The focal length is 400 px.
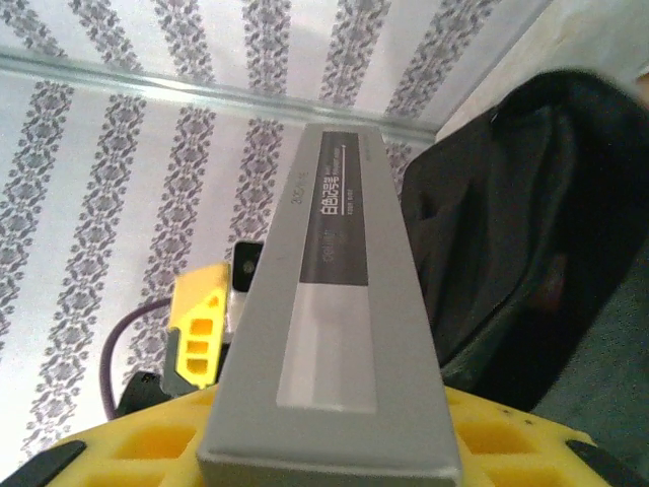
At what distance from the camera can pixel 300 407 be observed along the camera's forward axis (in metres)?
0.057

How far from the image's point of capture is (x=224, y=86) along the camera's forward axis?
2.495 feet

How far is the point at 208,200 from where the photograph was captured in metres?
0.753

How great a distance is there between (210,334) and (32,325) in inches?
25.64

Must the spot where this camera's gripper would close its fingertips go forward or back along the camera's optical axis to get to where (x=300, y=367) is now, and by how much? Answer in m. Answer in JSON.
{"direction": "back", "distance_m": 0.031}

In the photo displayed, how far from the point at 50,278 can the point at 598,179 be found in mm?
789

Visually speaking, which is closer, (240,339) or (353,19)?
(240,339)

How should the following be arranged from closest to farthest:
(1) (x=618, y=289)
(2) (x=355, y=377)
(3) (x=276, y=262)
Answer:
(2) (x=355, y=377), (3) (x=276, y=262), (1) (x=618, y=289)

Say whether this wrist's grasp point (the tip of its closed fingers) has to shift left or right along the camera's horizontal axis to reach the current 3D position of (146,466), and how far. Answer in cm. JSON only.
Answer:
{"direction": "left", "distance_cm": 2.7}

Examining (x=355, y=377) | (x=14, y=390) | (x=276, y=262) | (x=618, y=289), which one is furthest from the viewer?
(x=14, y=390)

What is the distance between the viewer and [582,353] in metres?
0.176

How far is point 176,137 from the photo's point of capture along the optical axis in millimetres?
763

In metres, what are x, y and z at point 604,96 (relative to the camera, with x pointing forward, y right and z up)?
(0.227, 0.161, 0.087)

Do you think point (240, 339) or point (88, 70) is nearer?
point (240, 339)

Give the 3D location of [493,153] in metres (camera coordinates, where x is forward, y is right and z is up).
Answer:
(0.336, 0.143, 0.080)

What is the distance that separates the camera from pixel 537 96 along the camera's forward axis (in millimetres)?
283

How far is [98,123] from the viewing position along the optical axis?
2.438 feet

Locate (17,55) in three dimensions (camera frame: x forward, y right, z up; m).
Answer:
(0.724, -0.563, 0.353)

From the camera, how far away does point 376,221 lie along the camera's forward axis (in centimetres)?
10.1

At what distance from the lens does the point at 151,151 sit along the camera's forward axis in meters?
0.751

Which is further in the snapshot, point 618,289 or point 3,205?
point 3,205

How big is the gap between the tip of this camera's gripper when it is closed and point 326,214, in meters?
0.045

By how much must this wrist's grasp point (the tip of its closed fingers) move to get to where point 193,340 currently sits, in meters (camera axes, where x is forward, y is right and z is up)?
(0.103, -0.066, -0.010)

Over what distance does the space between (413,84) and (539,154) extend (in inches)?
19.12

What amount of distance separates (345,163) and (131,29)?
2.212ft

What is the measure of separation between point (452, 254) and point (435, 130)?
0.519 m

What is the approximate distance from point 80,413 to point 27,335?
160mm
